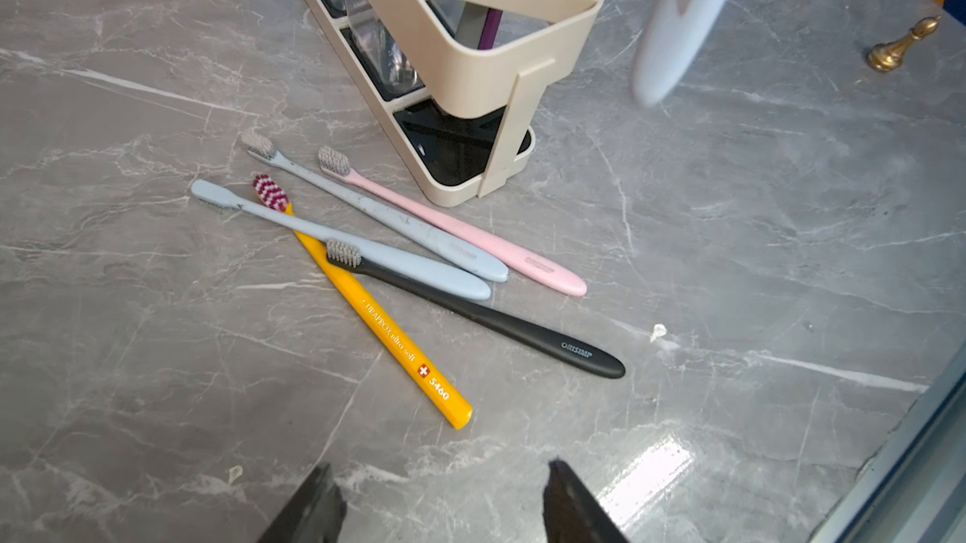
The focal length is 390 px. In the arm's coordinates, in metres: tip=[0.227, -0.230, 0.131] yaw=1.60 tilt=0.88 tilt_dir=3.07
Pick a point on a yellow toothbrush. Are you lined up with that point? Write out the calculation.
Yellow toothbrush: pixel (399, 344)
Where the gripper would land if lowered vertically: (417, 461)
Offset right in the picture ≈ -0.011 m
Offset up in the picture ≈ 0.054 m
Picture right, in the arm's axes = (cos(yaw), sin(yaw)) = (cos(1.60), sin(1.60)) = (-0.029, 1.000)
Picture up, in the arm's axes = (-sin(yaw), cos(yaw)) = (-1.000, -0.029)
Move = offset right × picture right + offset up × picture up = -0.011 × (-0.029, 1.000) + 0.054 × (-1.000, -0.029) = (-0.054, -0.013) m
Target = tip + move = (0.227, -0.230) + (-0.054, -0.013) = (0.173, -0.243) m
Length of the move = √((-0.054)² + (-0.013)²) = 0.056 m
Lined up (within 0.02 m)? 0.056 ≥ 0.02, so no
